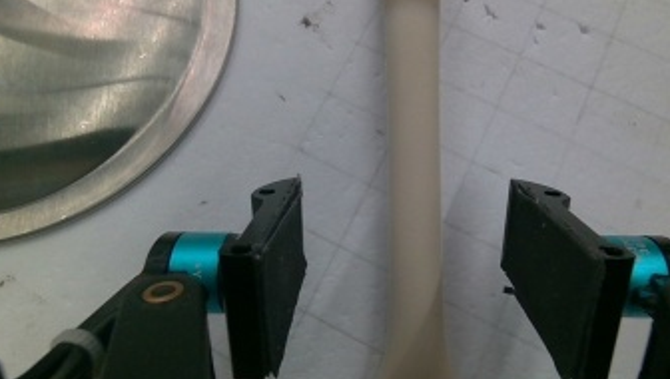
[request] Check whether the spot at [497, 360] lies at a greater depth than the spot at [244, 372]. (yes/no)
[reply] yes
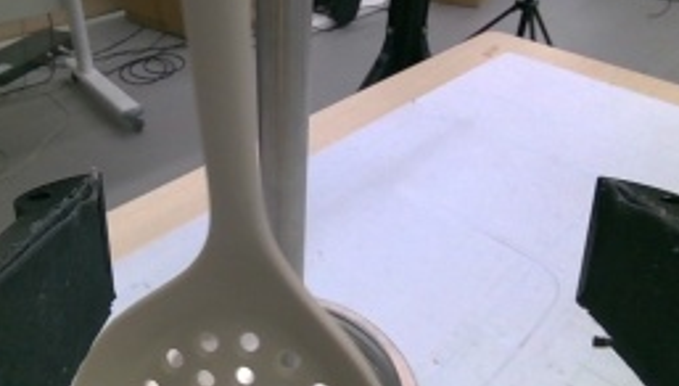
[request] Check whether the spot at [43, 46] lies at a greater depth than the spot at [384, 207]. (yes/no)
[reply] yes
